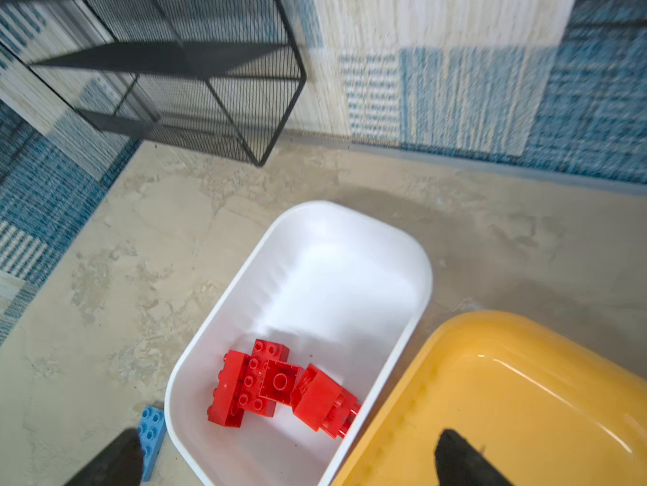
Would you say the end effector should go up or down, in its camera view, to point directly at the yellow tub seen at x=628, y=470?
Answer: Down, as the camera sees it.
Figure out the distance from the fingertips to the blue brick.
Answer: Around 30.9 centimeters to the blue brick.
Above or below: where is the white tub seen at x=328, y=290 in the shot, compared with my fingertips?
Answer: In the shot, the white tub seen at x=328, y=290 is above the fingertips.
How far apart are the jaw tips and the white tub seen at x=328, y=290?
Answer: My estimate: 25.8 centimeters.
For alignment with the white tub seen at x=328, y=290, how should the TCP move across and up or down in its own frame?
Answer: The gripper should go 4.5 centimeters right and 8.7 centimeters down.
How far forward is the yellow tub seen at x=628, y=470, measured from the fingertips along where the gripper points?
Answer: The yellow tub seen at x=628, y=470: 7.1 centimeters.
